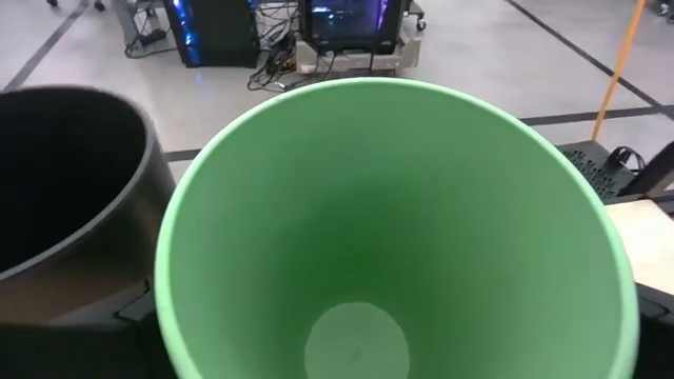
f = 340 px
How distant is the green cup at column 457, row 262 from the gripper fingertips? Measure in mm. Roughly is fine.
29 mm
